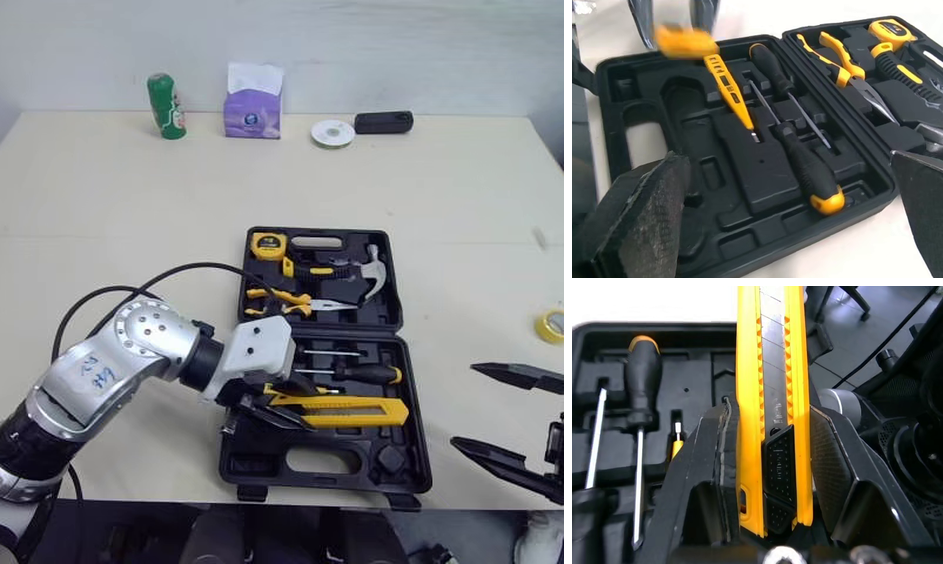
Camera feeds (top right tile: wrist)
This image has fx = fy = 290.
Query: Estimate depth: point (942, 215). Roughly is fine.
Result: 7cm
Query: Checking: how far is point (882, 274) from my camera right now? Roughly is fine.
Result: 19cm
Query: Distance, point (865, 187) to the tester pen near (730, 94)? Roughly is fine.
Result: 14cm
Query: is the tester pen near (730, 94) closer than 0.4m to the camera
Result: yes
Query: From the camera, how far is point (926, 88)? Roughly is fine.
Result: 29cm
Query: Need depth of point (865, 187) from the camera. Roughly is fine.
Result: 22cm
